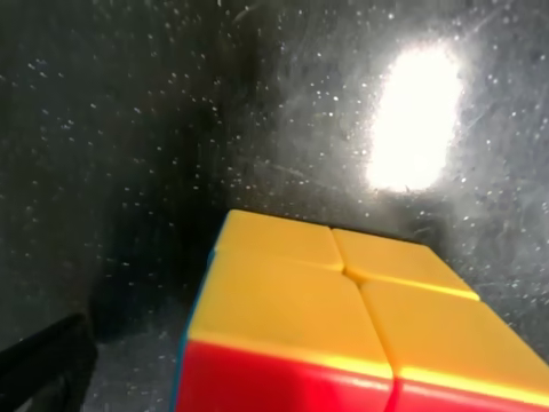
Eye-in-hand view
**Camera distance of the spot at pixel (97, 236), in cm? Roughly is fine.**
9cm.

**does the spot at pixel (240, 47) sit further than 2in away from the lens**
Yes.

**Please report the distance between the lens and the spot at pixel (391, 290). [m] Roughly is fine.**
0.07m.

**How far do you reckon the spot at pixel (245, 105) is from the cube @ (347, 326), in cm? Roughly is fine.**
5cm.

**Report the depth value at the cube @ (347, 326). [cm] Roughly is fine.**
6cm.

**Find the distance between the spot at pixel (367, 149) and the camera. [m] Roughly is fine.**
0.09m.

